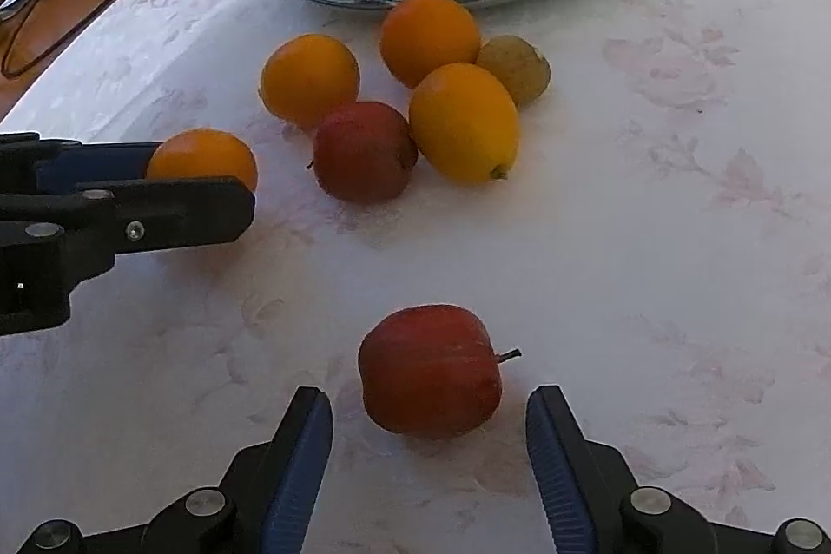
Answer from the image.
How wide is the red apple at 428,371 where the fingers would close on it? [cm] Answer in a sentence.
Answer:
The breadth of the red apple at 428,371 is about 3.0 cm.
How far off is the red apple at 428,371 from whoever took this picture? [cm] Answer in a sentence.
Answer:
From where the picture was taken, the red apple at 428,371 is about 11.1 cm away.
